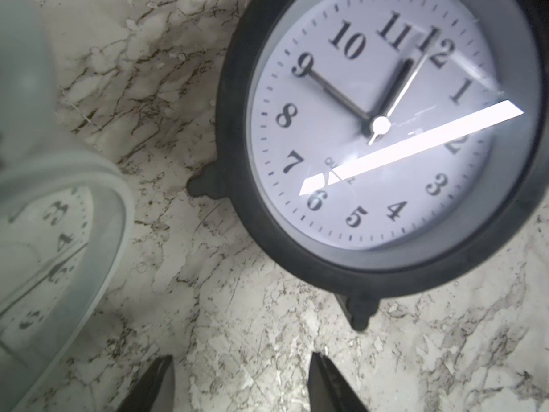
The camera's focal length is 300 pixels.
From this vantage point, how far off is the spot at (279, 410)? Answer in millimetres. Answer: 147 millimetres
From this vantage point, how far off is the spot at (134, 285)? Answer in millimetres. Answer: 132 millimetres
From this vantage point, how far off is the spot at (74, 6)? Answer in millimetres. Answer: 145 millimetres
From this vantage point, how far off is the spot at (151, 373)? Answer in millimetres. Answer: 80 millimetres
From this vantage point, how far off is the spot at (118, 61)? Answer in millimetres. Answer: 148 millimetres
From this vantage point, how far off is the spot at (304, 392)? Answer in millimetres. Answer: 153 millimetres
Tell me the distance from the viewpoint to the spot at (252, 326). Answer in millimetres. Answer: 150 millimetres
